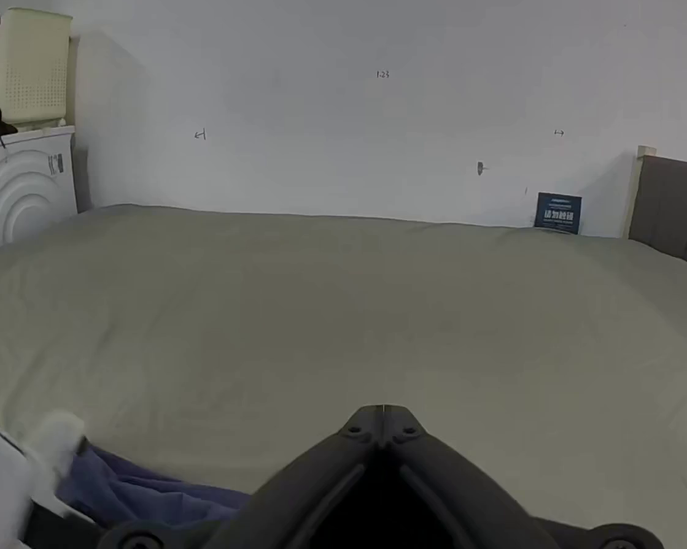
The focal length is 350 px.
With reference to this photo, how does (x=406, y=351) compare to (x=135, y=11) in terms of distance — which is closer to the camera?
(x=406, y=351)

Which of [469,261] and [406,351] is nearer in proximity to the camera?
[406,351]

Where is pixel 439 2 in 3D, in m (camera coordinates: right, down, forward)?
(0.281, -0.872, 0.858)

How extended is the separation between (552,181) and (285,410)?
3.684 ft

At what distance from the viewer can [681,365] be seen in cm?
32.6

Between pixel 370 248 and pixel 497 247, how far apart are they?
32.9 centimetres

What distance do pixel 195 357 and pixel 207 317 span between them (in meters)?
0.097

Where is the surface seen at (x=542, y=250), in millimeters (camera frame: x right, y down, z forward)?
(515, -58, 805)

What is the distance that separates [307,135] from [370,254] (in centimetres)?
55.8

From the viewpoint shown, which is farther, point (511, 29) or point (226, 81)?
point (226, 81)

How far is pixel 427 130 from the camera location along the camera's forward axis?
1.029 m

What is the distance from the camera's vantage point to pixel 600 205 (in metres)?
1.011

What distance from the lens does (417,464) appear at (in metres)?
0.072

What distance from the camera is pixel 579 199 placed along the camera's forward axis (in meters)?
1.019

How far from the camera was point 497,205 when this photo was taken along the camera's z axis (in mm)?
1080

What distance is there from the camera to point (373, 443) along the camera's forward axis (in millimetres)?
83

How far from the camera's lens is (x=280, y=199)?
118.3 cm

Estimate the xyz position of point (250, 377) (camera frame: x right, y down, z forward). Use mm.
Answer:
(-105, 115, 375)

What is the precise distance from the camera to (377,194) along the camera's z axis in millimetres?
1129

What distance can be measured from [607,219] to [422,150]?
2.451ft

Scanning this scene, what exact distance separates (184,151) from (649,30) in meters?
1.820

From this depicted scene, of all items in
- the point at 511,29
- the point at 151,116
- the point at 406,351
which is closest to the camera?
the point at 406,351

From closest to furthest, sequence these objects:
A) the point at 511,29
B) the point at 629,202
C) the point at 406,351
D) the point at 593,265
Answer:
the point at 406,351
the point at 593,265
the point at 511,29
the point at 629,202
